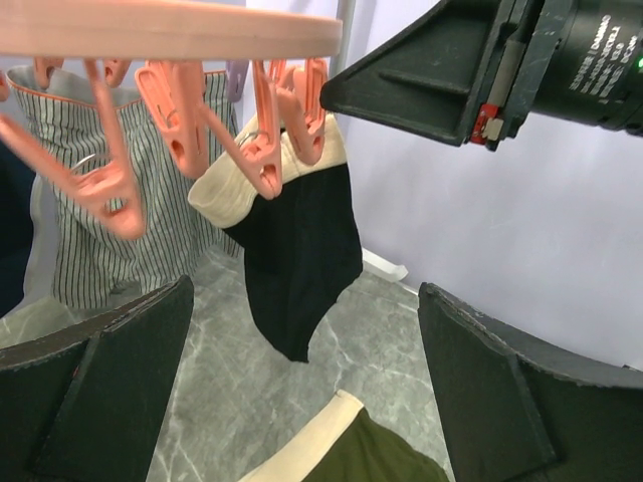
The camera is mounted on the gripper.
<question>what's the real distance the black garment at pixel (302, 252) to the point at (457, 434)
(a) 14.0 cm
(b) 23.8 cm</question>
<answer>(b) 23.8 cm</answer>
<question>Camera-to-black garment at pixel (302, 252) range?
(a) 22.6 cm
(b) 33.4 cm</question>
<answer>(b) 33.4 cm</answer>
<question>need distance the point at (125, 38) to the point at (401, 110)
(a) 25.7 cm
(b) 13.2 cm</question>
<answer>(b) 13.2 cm</answer>
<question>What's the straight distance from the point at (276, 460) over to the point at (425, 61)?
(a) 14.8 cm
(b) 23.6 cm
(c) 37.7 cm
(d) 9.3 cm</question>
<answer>(c) 37.7 cm</answer>
